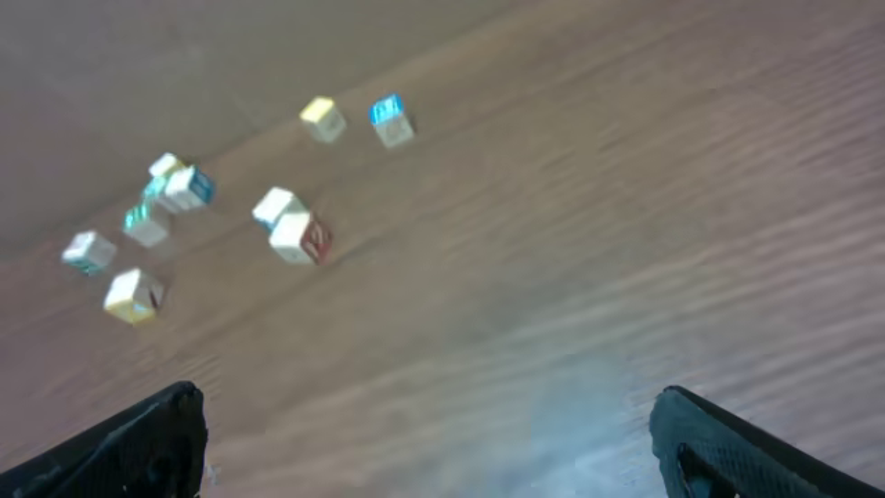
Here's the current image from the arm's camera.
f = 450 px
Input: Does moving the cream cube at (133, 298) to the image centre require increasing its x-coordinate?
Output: Yes.
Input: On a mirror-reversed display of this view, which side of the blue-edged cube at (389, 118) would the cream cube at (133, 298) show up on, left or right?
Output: Right.
